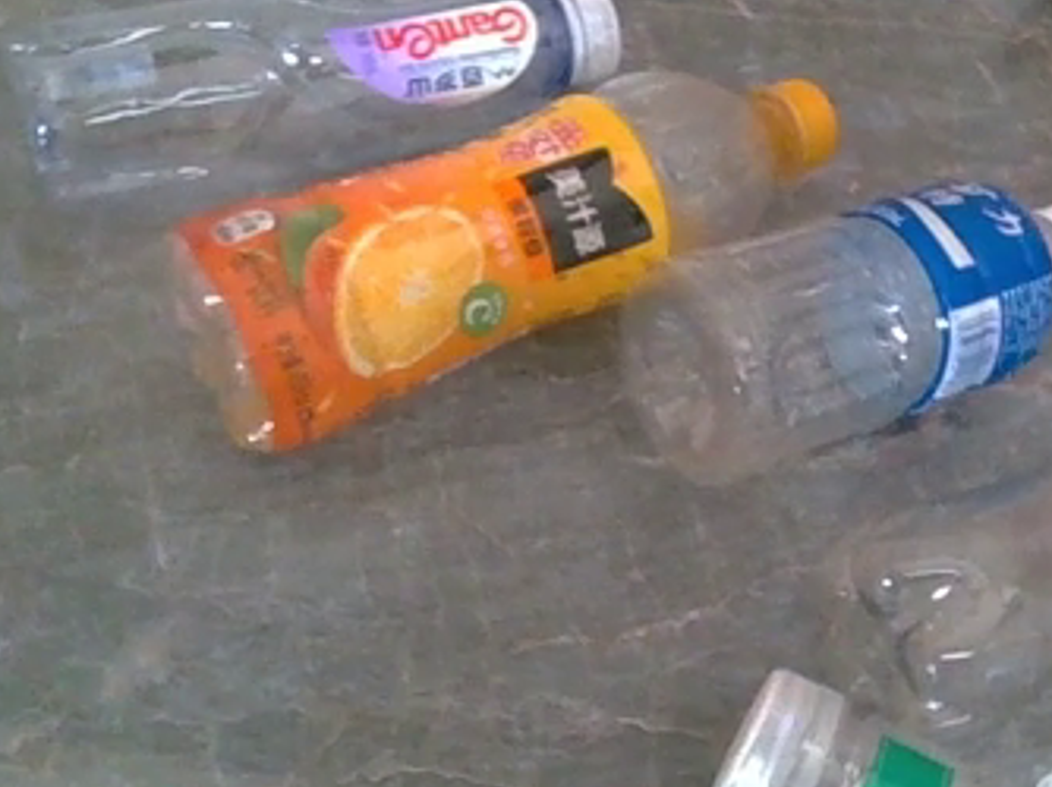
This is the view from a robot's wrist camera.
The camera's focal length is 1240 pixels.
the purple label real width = 27 millimetres
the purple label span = 57 millimetres
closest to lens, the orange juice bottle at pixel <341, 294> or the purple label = The orange juice bottle
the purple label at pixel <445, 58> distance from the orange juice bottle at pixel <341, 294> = 102 millimetres
